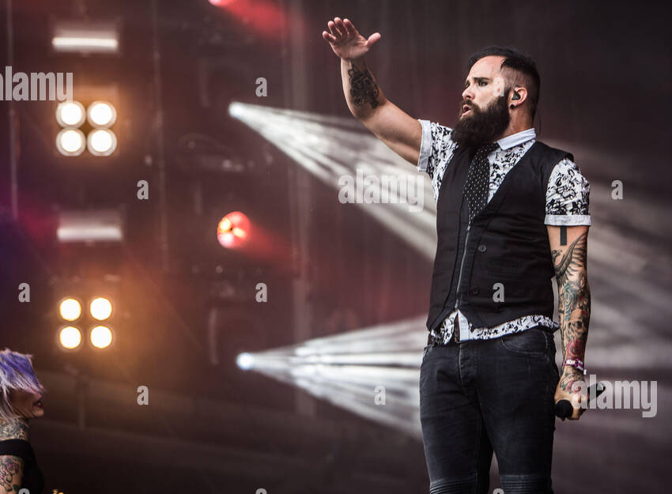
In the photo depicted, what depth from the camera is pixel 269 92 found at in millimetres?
5148

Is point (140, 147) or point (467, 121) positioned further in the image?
point (140, 147)

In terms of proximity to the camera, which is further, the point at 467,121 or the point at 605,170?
the point at 605,170

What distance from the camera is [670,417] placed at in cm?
514

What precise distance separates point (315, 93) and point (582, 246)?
2567mm

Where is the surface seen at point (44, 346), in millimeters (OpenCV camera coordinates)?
(-1488, 508, 4874)

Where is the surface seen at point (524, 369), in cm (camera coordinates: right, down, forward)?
(55, 36, 271)

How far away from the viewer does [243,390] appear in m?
5.15

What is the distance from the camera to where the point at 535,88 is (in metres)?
3.07

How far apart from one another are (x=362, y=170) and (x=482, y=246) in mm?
2256

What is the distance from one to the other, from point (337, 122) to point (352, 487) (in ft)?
6.56

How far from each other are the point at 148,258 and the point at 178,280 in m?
0.20

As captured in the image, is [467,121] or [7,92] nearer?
[467,121]

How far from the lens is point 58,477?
499cm

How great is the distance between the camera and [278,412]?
519cm

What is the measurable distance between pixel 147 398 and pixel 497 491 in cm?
192

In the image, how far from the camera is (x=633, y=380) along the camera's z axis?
16.6 ft

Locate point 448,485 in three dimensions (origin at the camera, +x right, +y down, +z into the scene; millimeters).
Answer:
(331, 700, 2745)

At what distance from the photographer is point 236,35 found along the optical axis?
510 cm

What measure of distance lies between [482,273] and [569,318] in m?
0.29

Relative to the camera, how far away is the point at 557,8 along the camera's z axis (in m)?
5.29
